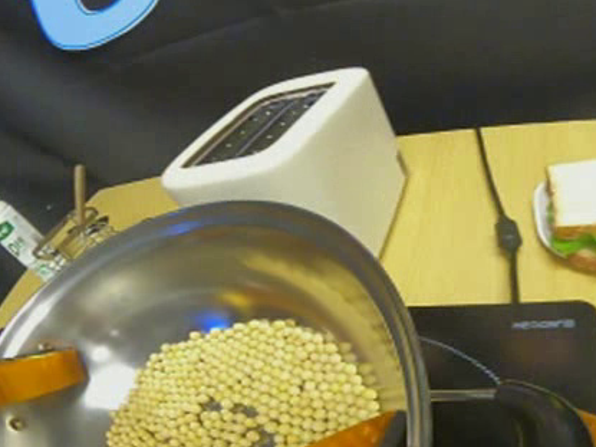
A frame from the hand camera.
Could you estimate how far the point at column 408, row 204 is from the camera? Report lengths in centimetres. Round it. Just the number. 39
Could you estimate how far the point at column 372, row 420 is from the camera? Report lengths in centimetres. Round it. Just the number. 13
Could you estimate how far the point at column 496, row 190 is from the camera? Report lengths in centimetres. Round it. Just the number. 36
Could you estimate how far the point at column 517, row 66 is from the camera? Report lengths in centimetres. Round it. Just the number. 55
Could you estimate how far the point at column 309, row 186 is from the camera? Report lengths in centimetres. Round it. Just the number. 28
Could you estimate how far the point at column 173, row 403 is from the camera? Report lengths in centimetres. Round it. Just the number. 22
